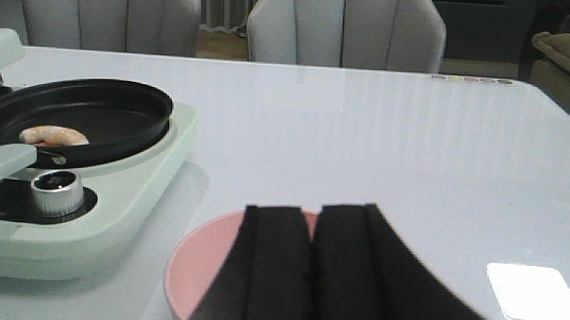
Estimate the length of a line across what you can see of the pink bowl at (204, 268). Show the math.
Physical span ≈ 6.7 cm
Opposite edges: (170, 308), (220, 216)
Span in pixels = √((220 - 170)² + (308 - 216)²) = 105 px
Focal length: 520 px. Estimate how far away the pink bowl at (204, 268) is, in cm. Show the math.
Depth = focal length · physical span / span in pixels = 520 · 6.7 / 105 = 33.2 cm
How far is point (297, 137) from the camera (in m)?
0.64
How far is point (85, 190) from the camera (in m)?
0.38
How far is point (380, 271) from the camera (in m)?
0.09
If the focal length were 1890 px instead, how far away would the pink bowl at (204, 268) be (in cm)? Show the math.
Depth = focal length · physical span / span in pixels = 1890 · 6.7 / 105 = 120.6 cm
